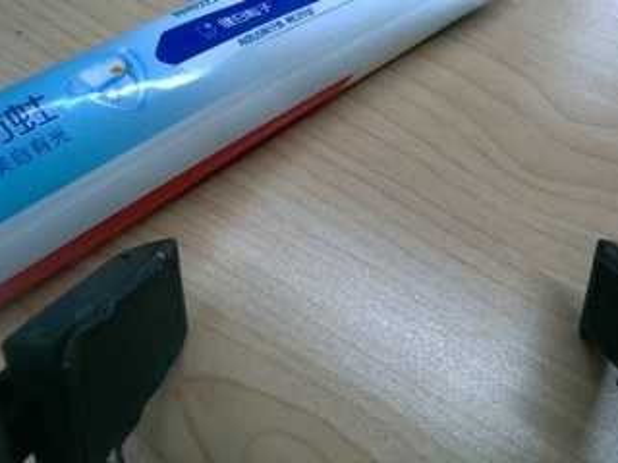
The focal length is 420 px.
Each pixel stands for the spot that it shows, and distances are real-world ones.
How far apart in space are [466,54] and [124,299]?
126 mm

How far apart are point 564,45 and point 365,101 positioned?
0.073 m

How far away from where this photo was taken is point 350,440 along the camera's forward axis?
8.8 cm

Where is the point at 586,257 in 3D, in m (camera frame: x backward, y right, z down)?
(-0.101, 0.071, 0.007)

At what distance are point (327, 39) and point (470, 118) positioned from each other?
0.049 metres

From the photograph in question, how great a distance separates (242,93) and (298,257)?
43mm

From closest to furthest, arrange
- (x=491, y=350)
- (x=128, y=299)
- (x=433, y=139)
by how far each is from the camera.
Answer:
(x=128, y=299), (x=491, y=350), (x=433, y=139)

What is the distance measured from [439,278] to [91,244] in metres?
0.084

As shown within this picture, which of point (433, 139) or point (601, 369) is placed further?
point (433, 139)

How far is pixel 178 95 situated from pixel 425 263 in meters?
0.071

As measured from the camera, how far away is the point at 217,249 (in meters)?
0.111

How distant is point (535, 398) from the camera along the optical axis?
88mm

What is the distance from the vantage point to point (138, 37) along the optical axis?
3.94 inches

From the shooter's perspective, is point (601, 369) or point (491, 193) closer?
point (601, 369)

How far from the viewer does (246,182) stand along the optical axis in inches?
4.71

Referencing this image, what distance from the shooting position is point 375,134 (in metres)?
0.123

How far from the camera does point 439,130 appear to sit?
122mm

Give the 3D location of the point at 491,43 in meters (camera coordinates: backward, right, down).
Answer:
(-0.137, 0.062, -0.064)

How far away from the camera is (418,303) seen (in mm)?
100

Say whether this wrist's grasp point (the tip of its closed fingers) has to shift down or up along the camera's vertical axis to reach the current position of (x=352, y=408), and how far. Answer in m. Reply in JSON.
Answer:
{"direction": "down", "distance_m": 0.032}

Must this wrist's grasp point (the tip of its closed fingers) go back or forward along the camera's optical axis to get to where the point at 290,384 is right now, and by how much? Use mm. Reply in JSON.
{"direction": "back", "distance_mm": 17}

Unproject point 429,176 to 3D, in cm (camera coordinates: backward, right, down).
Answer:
(-11.6, 3.4, -1.5)

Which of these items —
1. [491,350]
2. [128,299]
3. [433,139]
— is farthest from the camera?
[433,139]

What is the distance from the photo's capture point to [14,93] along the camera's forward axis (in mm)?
91

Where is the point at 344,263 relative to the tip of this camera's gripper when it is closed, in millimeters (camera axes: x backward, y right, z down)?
(5, -9, 2)

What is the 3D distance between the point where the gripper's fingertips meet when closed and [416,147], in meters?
0.035
